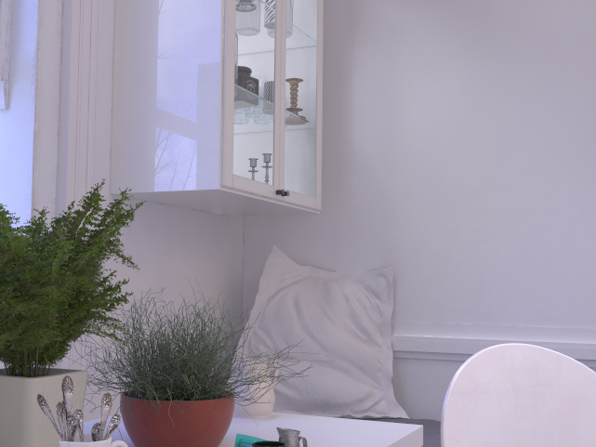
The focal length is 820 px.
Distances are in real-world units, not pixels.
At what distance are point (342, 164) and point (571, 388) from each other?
5.57 ft

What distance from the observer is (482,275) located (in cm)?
303

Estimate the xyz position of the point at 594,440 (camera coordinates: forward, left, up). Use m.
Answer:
(1.71, -0.61, -0.44)

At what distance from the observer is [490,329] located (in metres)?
3.00

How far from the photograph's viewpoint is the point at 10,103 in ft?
7.64

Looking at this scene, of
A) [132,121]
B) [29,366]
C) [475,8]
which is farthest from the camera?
[475,8]

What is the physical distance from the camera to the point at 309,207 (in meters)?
3.04

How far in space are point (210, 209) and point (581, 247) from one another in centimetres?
132

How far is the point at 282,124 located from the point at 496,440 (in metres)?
1.46

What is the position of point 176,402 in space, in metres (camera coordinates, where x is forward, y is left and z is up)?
(1.59, 0.24, -0.35)

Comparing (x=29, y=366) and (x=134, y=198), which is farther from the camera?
(x=134, y=198)

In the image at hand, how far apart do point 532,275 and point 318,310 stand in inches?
30.7

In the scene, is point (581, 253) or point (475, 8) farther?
point (475, 8)

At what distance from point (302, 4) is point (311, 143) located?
507mm

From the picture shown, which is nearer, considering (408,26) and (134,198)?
(134,198)

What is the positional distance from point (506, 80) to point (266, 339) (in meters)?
1.30

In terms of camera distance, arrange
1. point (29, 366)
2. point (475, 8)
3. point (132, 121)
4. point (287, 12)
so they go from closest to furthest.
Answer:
point (29, 366) < point (132, 121) < point (287, 12) < point (475, 8)

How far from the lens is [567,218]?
2936mm

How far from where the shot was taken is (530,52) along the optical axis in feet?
9.94

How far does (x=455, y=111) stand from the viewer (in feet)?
10.2

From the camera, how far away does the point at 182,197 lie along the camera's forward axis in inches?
104

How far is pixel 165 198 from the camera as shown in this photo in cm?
267

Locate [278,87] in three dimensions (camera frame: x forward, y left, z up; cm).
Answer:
(280, 7, 46)
